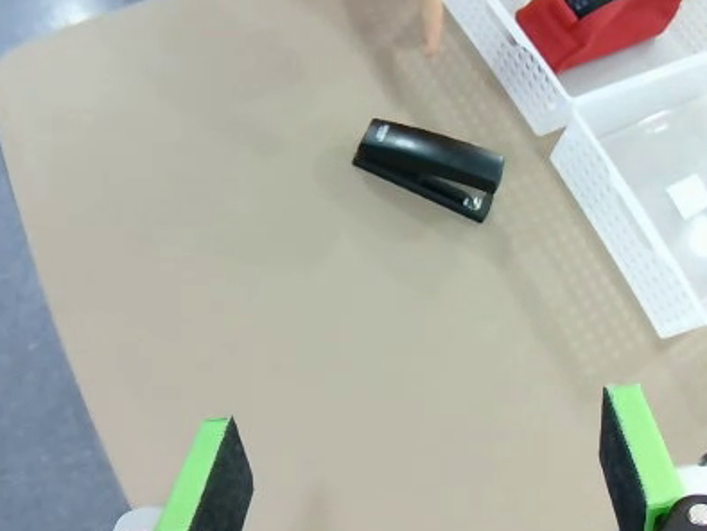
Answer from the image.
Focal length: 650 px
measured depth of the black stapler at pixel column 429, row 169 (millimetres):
500
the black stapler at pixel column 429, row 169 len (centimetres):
11.1
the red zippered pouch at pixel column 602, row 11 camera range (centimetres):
53.8
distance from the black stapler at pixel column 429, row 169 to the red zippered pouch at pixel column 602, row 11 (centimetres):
22.9
